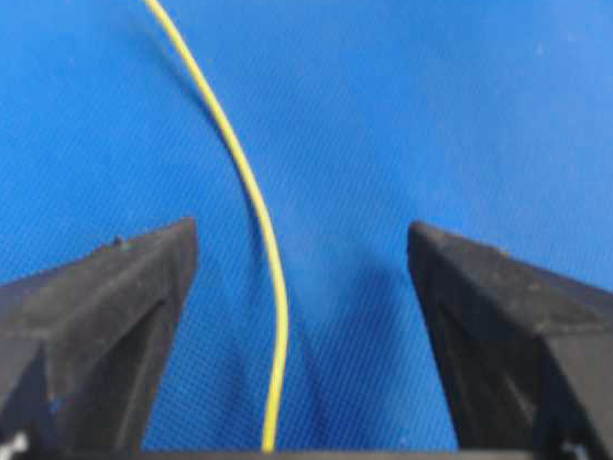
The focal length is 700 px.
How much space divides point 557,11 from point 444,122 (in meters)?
0.057

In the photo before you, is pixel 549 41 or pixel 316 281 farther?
pixel 549 41

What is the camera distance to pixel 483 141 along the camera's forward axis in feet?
0.618

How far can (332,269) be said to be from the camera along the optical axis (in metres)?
0.168

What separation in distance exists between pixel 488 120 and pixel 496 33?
3.0 cm

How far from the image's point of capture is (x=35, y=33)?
176 millimetres

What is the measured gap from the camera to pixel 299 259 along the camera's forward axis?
0.167 m

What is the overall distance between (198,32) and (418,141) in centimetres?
6.5

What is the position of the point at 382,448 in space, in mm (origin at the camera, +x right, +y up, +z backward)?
(17, -48, -156)

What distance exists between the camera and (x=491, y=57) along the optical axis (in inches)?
7.81

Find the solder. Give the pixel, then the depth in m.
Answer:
(244, 172), 0.169 m

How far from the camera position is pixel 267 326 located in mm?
161

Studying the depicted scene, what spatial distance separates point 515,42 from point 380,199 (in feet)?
0.222

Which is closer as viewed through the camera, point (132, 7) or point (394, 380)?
point (394, 380)

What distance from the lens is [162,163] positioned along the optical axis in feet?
0.558

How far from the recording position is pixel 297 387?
0.157 metres

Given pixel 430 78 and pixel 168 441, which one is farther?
pixel 430 78

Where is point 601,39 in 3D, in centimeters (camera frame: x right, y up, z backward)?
(8.8, 5.7, -20.8)
